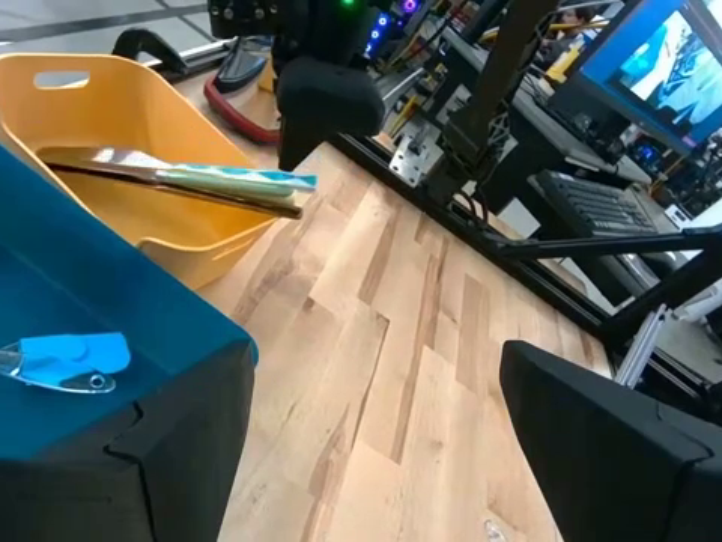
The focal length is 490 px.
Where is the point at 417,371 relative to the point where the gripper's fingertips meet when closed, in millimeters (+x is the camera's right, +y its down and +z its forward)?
(50, 78, 370)

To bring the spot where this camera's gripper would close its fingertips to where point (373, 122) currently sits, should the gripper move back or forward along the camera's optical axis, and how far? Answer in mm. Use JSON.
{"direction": "forward", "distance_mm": 177}

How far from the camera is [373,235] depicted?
609mm

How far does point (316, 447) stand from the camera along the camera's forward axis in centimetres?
35.3

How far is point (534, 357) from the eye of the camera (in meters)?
0.096

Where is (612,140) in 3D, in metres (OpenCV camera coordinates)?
(0.587, -0.304, 1.167)

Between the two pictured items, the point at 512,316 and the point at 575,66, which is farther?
the point at 575,66

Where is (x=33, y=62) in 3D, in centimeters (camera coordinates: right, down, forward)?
(-23.6, -15.0, 33.7)

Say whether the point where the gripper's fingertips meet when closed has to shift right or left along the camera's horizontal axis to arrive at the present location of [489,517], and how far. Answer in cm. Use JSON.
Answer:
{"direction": "right", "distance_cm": 10.1}

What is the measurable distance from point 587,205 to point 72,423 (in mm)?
947

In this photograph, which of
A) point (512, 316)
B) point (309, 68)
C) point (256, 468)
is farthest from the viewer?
point (512, 316)

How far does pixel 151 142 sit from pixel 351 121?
9.29 inches

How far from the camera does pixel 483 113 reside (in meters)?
0.631

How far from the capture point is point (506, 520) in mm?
413

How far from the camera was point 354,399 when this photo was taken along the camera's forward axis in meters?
0.406

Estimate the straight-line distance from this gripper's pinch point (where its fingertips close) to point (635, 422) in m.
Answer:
0.053

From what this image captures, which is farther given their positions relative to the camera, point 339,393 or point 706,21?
point 706,21

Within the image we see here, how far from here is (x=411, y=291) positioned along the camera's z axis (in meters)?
0.573

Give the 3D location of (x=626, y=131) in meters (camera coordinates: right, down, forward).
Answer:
(0.623, -0.327, 1.176)

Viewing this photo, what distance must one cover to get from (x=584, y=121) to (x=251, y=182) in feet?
3.410

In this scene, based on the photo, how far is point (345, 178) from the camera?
0.669 meters

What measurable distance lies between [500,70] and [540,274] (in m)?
0.354

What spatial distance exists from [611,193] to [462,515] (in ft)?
3.304

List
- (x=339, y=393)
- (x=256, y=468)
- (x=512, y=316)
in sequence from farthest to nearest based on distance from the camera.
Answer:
1. (x=512, y=316)
2. (x=339, y=393)
3. (x=256, y=468)

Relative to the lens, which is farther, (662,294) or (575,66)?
(575,66)

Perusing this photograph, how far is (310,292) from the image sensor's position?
466mm

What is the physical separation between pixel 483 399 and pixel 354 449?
7.53 inches
